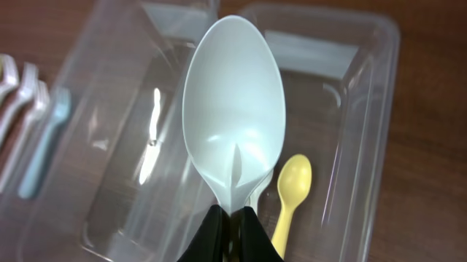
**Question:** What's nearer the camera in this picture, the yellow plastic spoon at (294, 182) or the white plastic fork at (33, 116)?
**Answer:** the yellow plastic spoon

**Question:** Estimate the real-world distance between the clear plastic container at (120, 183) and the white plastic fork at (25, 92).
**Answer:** 22.9 cm

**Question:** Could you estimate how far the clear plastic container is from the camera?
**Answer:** 29.8 cm

